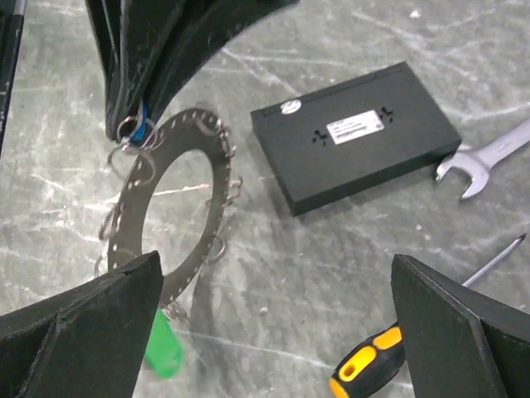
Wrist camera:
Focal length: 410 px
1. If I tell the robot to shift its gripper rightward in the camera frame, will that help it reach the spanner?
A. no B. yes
B.
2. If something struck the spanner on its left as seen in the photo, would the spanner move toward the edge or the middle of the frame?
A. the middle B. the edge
B.
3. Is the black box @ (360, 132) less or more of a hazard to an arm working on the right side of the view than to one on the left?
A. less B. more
B.
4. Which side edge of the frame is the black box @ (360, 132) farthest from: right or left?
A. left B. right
A.
